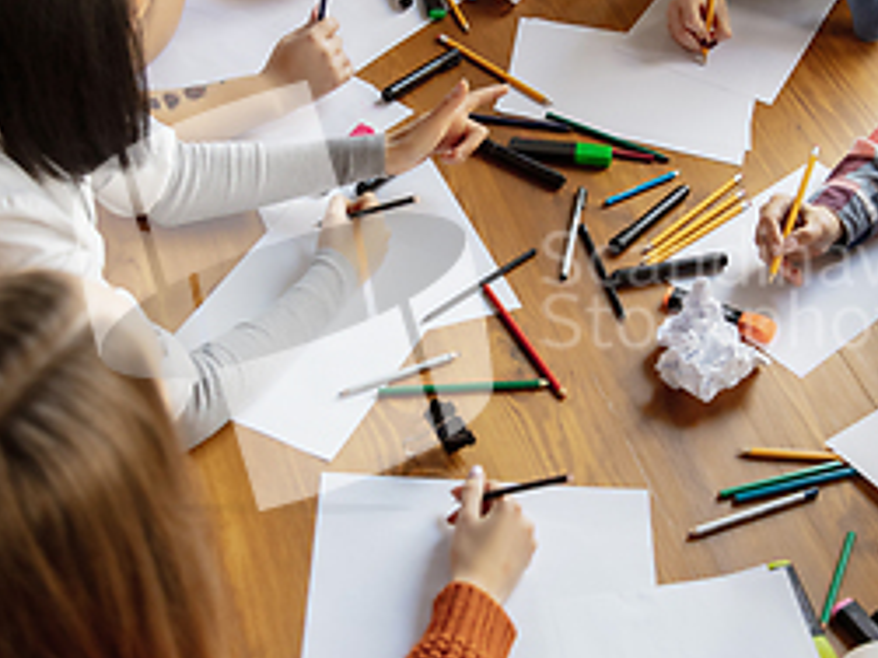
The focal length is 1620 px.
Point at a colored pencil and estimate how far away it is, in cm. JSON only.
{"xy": [466, 386], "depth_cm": 135.6}
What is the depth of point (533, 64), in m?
1.69
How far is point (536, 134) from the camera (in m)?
1.61
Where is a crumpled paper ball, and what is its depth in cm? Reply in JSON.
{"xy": [704, 348], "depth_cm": 136.4}
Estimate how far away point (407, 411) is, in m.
1.33
